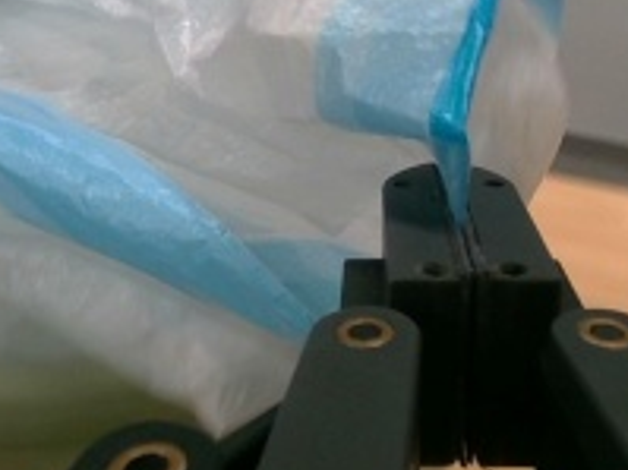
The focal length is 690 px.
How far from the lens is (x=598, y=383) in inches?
2.40

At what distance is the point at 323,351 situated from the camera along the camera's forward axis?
6.8 centimetres

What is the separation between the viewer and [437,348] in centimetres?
7.9

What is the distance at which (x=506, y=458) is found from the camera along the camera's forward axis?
0.271 feet

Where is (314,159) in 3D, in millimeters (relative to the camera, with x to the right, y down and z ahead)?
(0, -15, 135)

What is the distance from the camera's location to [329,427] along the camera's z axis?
0.191ft

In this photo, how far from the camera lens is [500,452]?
8.2 centimetres

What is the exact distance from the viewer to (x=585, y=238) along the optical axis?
49.1 cm

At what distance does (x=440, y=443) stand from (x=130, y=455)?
38 mm

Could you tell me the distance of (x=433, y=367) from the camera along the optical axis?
0.261ft

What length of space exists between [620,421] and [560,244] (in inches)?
18.02

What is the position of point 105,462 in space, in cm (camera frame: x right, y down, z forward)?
(-1.7, 1.8, 5.9)

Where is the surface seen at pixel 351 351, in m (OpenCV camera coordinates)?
(0.004, 0.011, 0.068)

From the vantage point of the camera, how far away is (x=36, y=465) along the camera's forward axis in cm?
37.8

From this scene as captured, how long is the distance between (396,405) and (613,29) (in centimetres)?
183.0

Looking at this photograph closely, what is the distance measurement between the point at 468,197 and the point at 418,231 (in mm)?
13

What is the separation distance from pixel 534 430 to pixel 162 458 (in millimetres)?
44
